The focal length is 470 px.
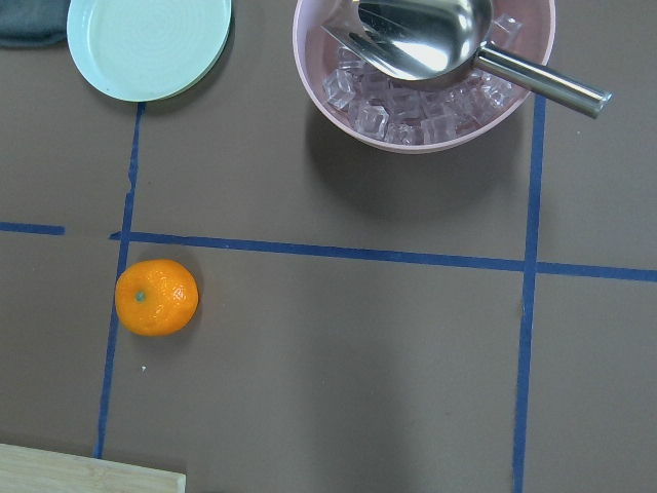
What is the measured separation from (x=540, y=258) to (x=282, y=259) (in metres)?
0.239

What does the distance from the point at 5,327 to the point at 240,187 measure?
0.302 metres

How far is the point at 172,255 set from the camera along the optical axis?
0.487 m

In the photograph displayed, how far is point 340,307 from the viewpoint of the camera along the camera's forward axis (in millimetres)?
454

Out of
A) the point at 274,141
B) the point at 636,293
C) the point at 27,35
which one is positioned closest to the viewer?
the point at 636,293

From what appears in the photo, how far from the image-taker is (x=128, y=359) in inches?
19.12

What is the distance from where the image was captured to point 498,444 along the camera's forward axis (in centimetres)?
42.0

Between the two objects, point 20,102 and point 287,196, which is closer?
point 287,196

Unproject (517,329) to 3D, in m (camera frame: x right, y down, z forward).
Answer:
(0.169, 0.076, 0.425)

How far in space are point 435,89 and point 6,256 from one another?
48.2cm

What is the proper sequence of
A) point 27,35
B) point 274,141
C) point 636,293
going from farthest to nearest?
point 27,35 → point 274,141 → point 636,293

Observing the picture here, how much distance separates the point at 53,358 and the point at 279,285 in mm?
258

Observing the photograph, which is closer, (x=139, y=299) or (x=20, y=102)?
(x=139, y=299)

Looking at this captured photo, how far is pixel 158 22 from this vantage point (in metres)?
0.511

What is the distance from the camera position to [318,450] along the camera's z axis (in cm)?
44.6

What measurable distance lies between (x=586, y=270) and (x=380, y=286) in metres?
0.183

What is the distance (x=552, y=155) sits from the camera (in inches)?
17.04

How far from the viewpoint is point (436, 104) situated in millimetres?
396

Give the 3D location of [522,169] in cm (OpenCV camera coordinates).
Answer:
(17.7, -6.9, 43.7)

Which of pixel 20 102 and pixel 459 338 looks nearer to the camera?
pixel 459 338

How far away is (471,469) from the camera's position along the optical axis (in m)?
0.422

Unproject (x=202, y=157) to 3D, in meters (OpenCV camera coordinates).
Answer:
(-0.131, -0.090, 0.491)

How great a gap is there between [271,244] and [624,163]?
332 millimetres
